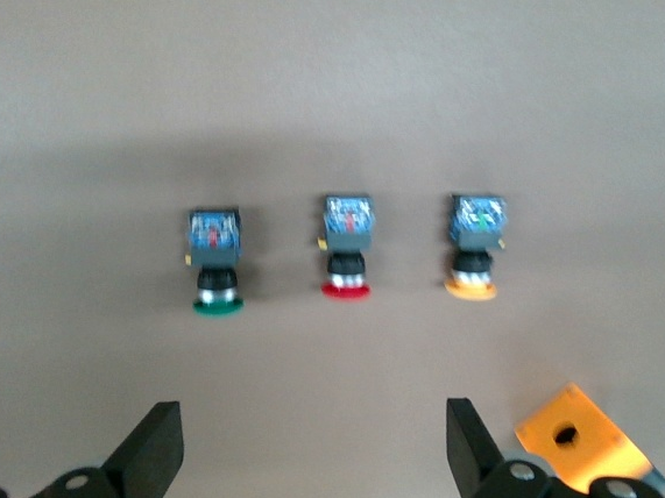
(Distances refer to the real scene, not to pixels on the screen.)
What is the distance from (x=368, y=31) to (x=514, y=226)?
0.19m

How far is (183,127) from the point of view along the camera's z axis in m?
0.32

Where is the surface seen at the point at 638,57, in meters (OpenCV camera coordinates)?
(0.227, -0.142, 0.324)

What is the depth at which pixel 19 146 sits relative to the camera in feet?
1.05

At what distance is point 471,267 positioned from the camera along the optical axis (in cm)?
34.1

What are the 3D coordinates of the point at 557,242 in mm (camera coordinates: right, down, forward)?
(185, -5, 364)

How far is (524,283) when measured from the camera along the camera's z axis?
37.2 centimetres

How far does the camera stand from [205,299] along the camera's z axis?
0.33 m

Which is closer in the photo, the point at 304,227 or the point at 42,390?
the point at 304,227

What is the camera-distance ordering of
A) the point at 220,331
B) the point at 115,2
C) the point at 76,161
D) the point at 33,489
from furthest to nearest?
the point at 33,489 > the point at 220,331 > the point at 76,161 > the point at 115,2

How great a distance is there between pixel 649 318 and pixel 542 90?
227mm

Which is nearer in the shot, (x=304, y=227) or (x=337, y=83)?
(x=337, y=83)

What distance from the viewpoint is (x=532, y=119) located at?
13.12 inches

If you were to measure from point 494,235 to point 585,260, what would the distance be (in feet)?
0.33

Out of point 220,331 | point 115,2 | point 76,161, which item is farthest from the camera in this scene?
point 220,331

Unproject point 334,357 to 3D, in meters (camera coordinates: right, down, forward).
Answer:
(0.002, 0.092, 0.382)

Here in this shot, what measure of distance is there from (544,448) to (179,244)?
1.139 ft

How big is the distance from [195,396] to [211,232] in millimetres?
156

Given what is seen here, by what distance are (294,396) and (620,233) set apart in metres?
0.31

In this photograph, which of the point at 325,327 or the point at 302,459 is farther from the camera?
the point at 302,459

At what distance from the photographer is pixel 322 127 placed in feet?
1.07

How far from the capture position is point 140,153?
32.5 centimetres

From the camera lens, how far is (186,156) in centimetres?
32.8
